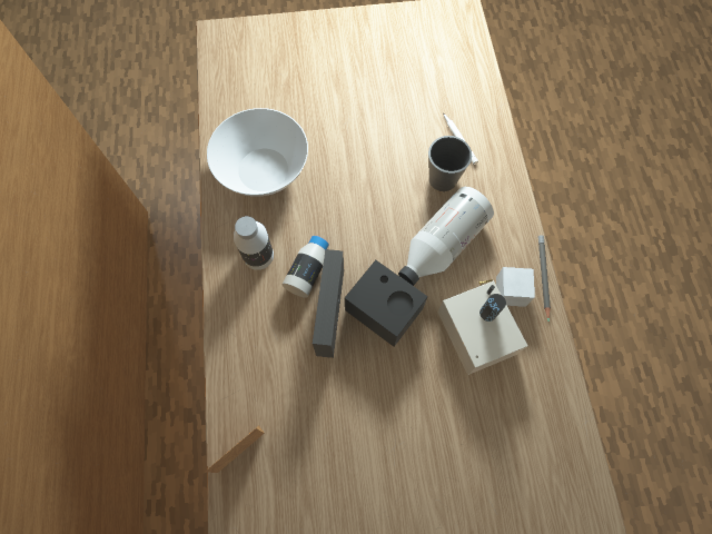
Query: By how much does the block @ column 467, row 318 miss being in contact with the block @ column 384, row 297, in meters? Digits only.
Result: 0.022
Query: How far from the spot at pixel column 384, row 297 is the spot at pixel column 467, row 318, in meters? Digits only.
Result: 0.121
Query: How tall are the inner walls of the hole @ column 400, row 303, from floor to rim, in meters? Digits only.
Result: 0.006
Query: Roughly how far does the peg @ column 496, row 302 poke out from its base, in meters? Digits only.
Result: 0.051
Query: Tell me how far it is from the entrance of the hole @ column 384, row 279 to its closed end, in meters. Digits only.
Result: 0.006
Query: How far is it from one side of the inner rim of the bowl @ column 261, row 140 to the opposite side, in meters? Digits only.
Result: 0.155
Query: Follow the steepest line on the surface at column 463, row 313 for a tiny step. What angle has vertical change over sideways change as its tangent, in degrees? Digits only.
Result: 0
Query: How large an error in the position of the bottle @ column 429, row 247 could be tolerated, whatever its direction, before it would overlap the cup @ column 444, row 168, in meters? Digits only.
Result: 0.016
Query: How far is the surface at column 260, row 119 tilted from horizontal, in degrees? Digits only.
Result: 62
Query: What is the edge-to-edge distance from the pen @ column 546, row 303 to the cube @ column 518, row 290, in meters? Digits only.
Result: 0.025
